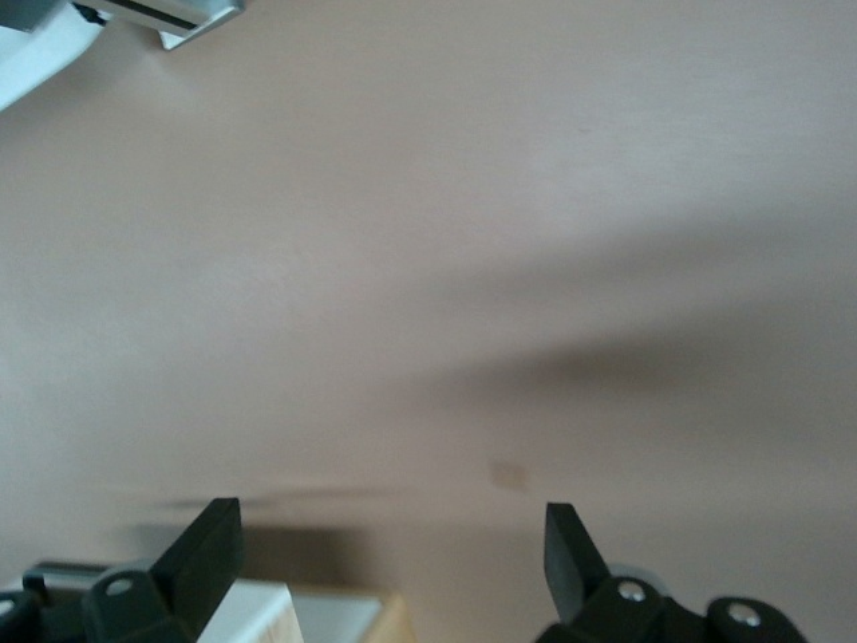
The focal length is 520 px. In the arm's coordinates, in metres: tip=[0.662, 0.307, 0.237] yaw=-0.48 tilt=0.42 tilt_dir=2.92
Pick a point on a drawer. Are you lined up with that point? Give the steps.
Drawer: pixel (261, 610)
Where the gripper would land: (543, 338)
Error right in the picture ≈ -0.166 m
Error up in the picture ≈ -0.183 m
Picture right, in the arm's axes = (cos(yaw), sin(yaw)) = (cos(-0.48), sin(-0.48)) = (0.887, -0.462)
Picture up, in the arm's axes = (-sin(yaw), cos(yaw)) = (0.462, 0.887)
Move = error right × picture right + error up × picture up = -0.166 × (0.887, -0.462) + (-0.183) × (0.462, 0.887) = (-0.232, -0.086) m
New position = tip + move = (0.662, 0.307) + (-0.232, -0.086) = (0.430, 0.221) m
Distance to move = √((-0.232)² + (-0.086)²) = 0.247 m
Lined up (within 0.02 m)? 0.247 ≥ 0.02, so no
